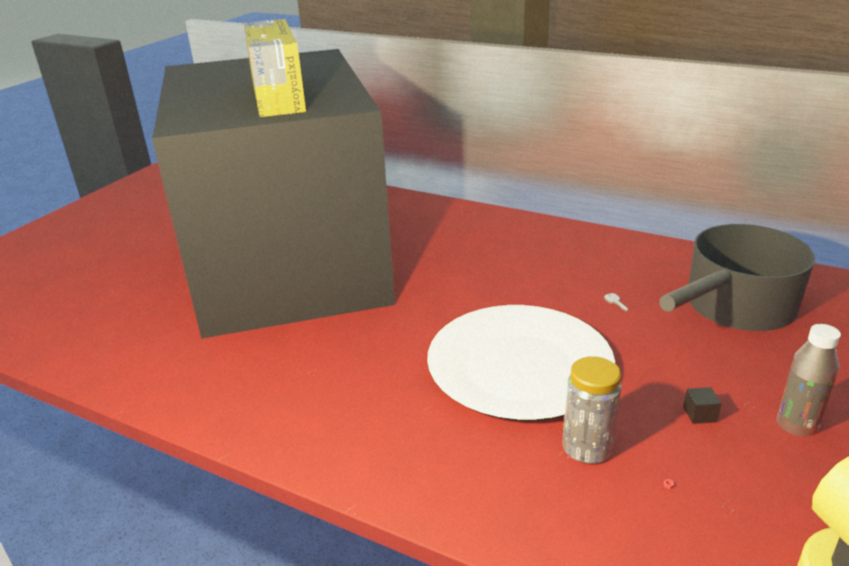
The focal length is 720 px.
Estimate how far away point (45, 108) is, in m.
4.279
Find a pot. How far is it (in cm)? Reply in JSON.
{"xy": [743, 291], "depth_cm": 105.1}
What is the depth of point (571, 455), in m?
0.866
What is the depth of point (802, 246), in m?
1.111
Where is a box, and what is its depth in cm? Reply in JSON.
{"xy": [274, 67], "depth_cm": 97.9}
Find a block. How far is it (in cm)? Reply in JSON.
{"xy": [702, 405], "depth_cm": 90.0}
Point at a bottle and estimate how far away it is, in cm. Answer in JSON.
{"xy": [810, 383], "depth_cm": 85.1}
